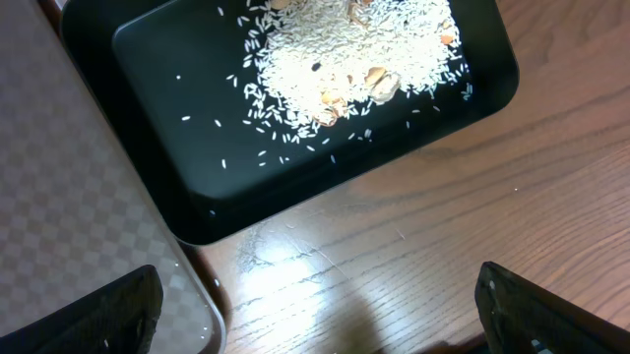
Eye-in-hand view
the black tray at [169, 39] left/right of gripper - Left
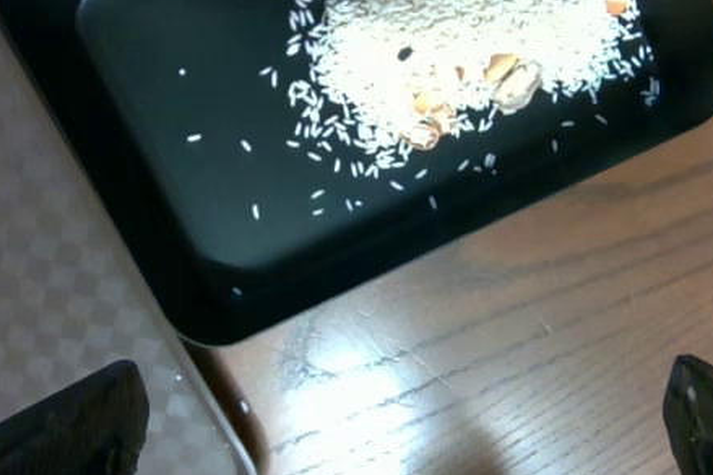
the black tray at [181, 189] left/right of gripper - Left
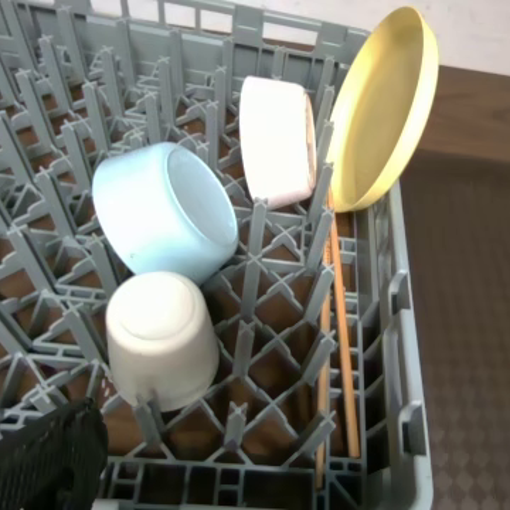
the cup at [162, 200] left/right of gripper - Left
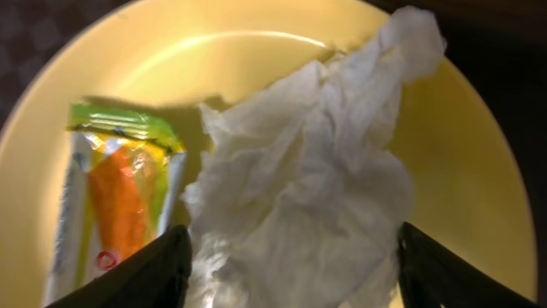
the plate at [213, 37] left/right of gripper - Left
